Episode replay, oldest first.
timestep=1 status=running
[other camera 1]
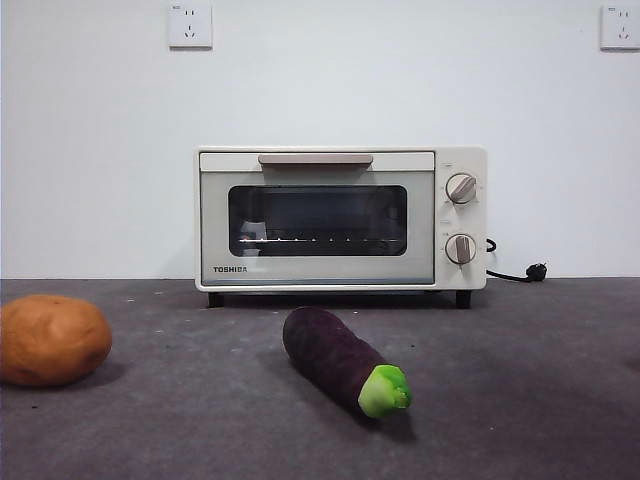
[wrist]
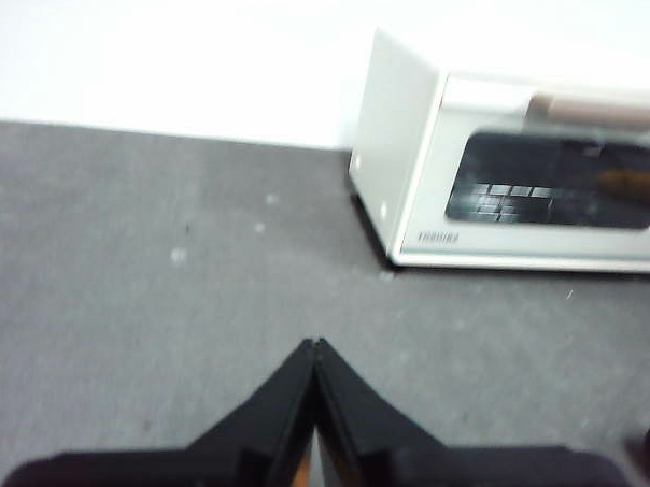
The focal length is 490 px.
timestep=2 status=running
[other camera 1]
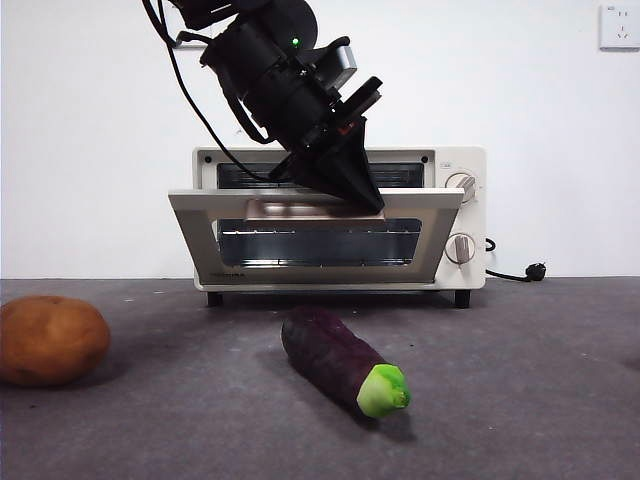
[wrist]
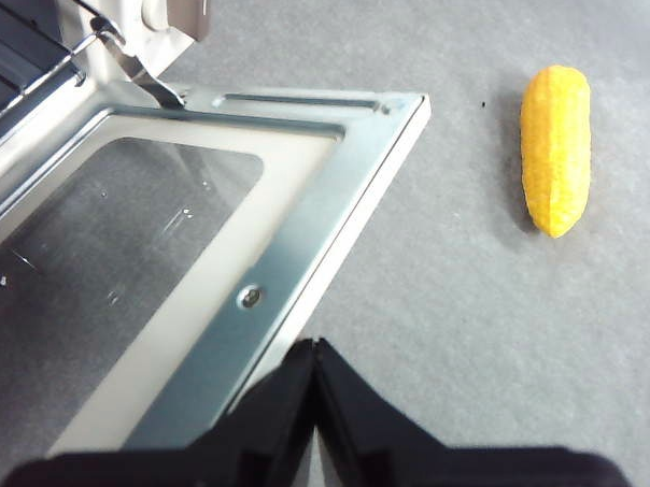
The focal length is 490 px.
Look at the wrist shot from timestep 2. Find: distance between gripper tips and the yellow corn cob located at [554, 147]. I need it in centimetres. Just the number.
27.8
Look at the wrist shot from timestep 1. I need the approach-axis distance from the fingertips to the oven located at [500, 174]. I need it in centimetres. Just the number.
32.6
